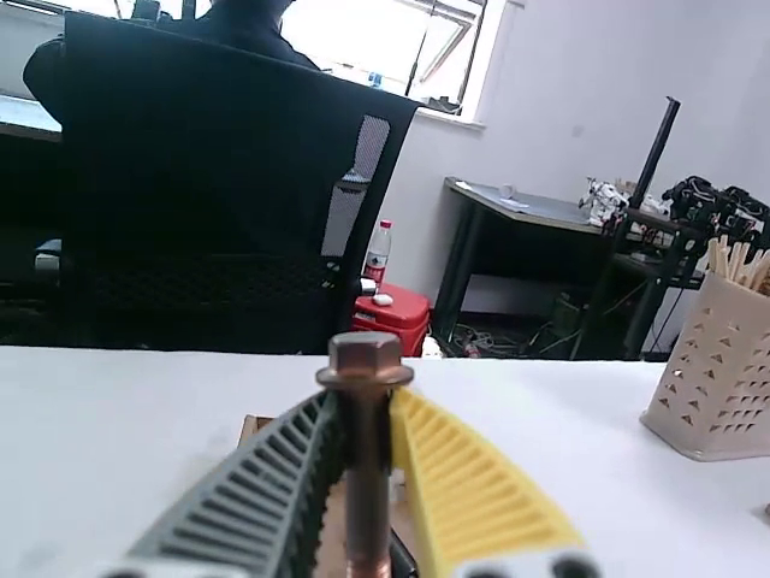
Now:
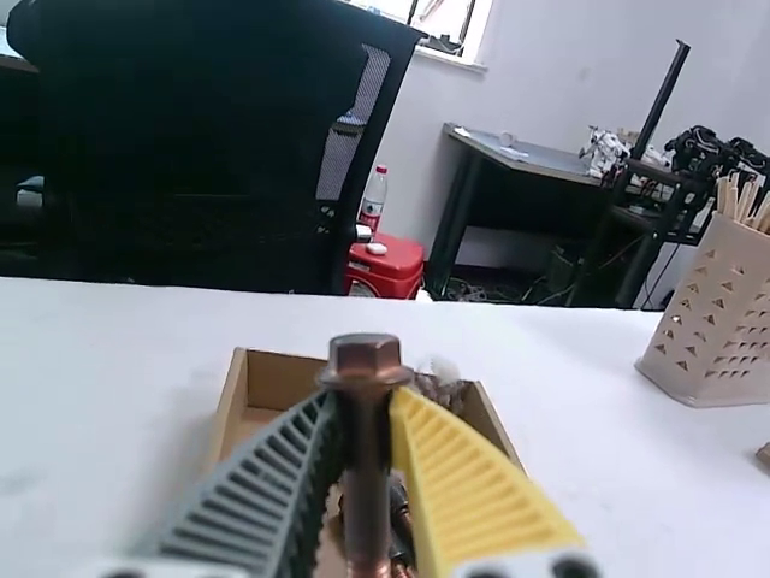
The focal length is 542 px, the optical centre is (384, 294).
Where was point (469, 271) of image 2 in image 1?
[476, 318]
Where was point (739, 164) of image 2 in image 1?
[736, 211]
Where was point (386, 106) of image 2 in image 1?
[388, 166]
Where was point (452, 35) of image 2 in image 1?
[451, 96]
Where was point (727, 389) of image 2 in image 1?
[733, 442]
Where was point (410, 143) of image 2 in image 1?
[413, 197]
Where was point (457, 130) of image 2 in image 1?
[459, 184]
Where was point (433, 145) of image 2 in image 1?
[436, 198]
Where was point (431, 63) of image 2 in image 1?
[431, 122]
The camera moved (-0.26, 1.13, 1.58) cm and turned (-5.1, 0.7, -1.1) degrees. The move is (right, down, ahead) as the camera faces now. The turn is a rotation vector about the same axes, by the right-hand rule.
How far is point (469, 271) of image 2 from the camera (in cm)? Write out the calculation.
Same point in image 1: (476, 318)
Lens distortion: small
Without the rotation = (476, 318) rotated by (5.1, -0.7, 1.1) degrees = (469, 271)
Disparity in x = 469 - 469 = 0 px, too small to triangulate
Depth by eye ≈ 264.8 cm
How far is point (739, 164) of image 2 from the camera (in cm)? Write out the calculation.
Same point in image 1: (736, 211)
Lens distortion: small
Without the rotation = (736, 211) rotated by (5.1, -0.7, 1.1) degrees = (735, 169)
Disparity in y = 169 - 164 = 5 px, too small to triangulate
Depth by eye ≈ 186.2 cm
